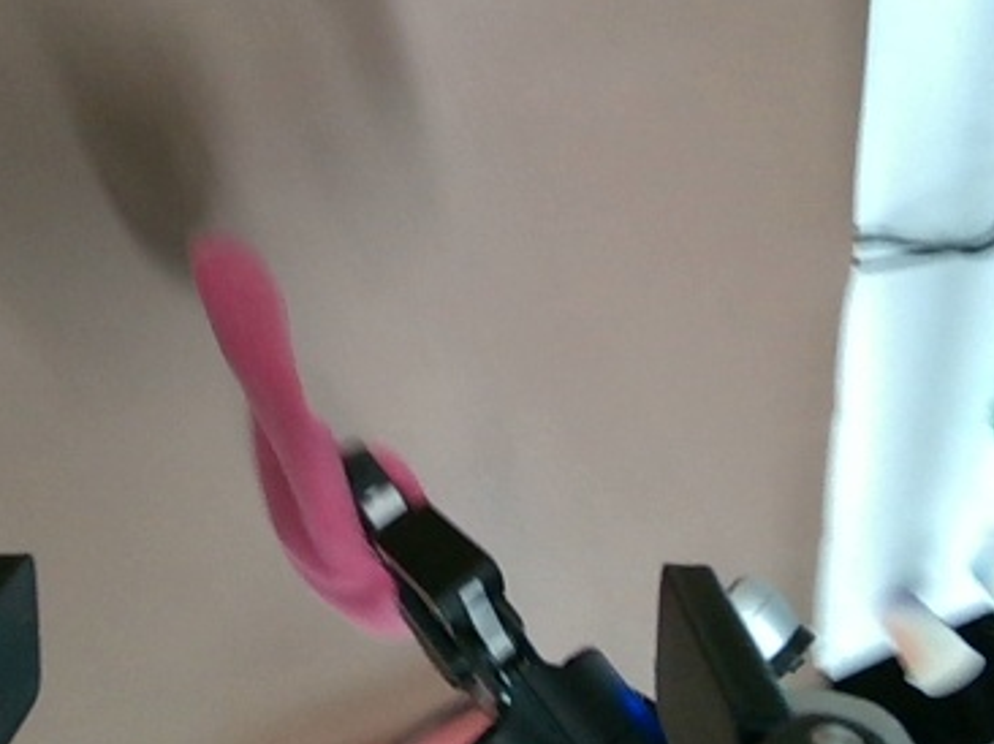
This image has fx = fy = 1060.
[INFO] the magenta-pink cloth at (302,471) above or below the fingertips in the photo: above
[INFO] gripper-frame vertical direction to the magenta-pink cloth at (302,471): down
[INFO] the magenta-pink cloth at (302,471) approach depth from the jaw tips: 12.0 inches
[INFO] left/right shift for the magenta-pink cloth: left by 1.6 inches
